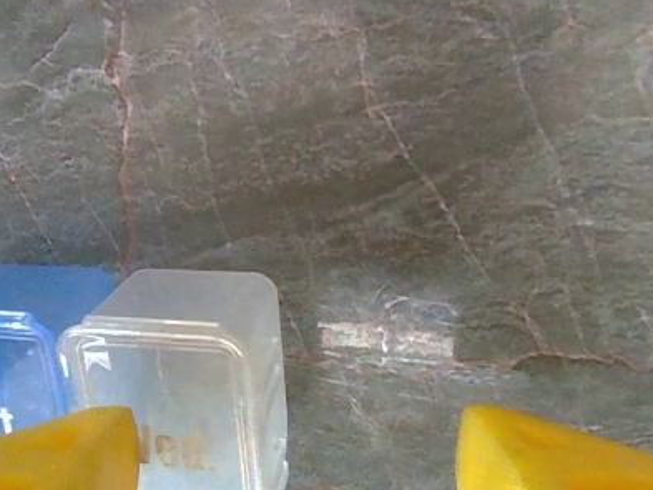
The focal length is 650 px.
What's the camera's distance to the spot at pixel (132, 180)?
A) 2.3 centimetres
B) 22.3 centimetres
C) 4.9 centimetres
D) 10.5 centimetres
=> D) 10.5 centimetres
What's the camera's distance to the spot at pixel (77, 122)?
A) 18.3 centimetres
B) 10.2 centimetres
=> B) 10.2 centimetres
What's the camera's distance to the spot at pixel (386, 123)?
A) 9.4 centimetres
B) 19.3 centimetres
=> A) 9.4 centimetres
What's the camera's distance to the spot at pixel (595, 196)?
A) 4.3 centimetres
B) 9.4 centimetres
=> B) 9.4 centimetres
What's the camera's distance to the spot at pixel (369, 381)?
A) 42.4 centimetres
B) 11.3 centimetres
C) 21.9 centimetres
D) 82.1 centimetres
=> B) 11.3 centimetres
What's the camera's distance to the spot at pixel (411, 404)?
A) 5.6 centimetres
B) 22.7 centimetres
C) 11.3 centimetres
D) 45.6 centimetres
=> C) 11.3 centimetres
